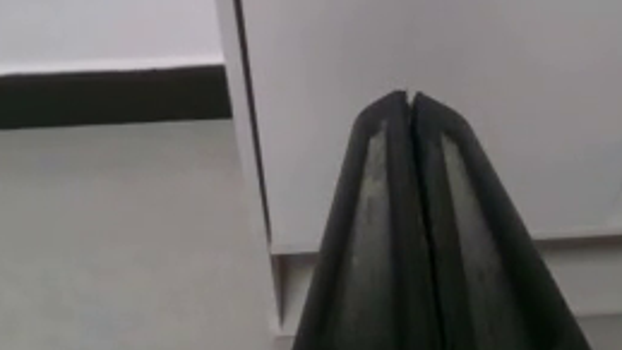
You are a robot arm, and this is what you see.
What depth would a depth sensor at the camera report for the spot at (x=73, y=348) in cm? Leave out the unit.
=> 59.8
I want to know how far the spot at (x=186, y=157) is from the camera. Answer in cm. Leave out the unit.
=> 69.1
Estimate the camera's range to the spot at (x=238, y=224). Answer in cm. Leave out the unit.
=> 65.5
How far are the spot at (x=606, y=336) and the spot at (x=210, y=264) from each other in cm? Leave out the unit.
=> 31.4
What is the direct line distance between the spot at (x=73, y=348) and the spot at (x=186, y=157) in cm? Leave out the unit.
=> 18.6
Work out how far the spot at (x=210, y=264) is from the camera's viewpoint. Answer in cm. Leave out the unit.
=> 63.4
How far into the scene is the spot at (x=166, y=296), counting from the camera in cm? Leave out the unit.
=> 62.0
